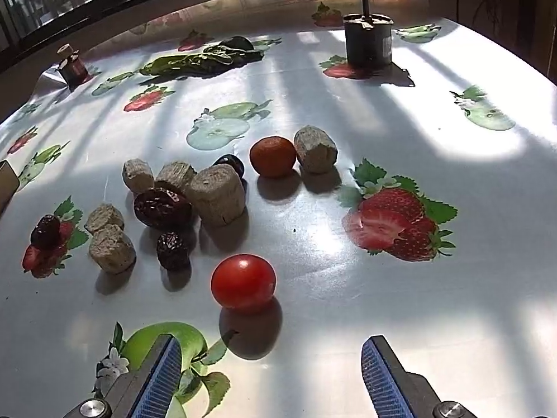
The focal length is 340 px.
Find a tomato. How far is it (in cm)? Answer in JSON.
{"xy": [242, 284], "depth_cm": 15.7}
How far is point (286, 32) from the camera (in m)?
0.508
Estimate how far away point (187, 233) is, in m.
0.220
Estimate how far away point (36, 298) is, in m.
0.208
